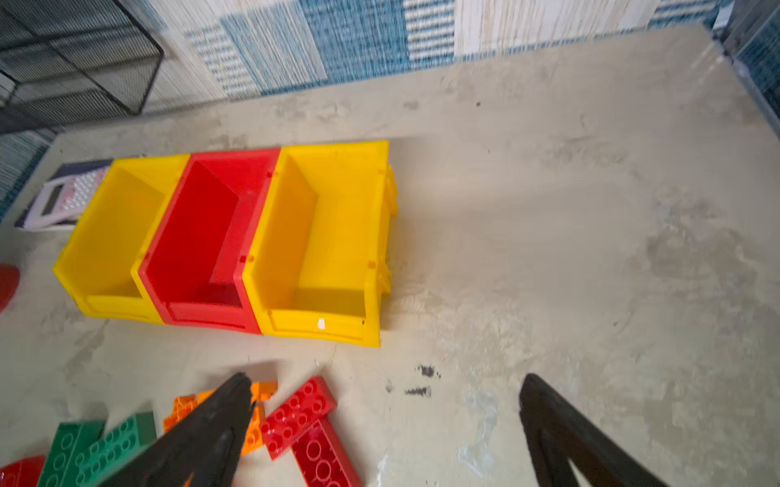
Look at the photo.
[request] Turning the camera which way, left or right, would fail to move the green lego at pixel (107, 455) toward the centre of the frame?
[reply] right
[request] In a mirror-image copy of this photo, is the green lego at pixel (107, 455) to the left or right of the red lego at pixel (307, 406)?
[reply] right
